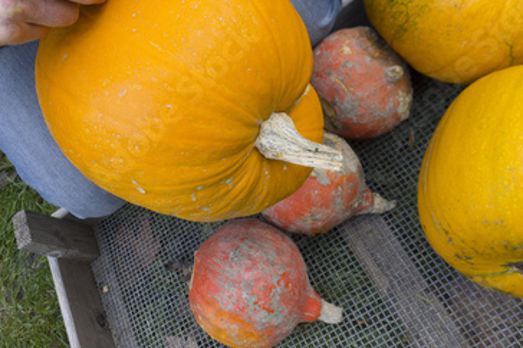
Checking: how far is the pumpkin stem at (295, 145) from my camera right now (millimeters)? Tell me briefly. The pumpkin stem at (295, 145) sits 567 millimeters from the camera.
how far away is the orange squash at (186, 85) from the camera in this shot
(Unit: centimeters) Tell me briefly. In this image, the depth of the orange squash at (186, 85) is roughly 53.1 centimeters.
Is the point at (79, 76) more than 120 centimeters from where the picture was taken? No.
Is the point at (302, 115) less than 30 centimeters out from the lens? No.
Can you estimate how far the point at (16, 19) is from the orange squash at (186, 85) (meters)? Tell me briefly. The orange squash at (186, 85) and the point at (16, 19) are 0.147 meters apart.
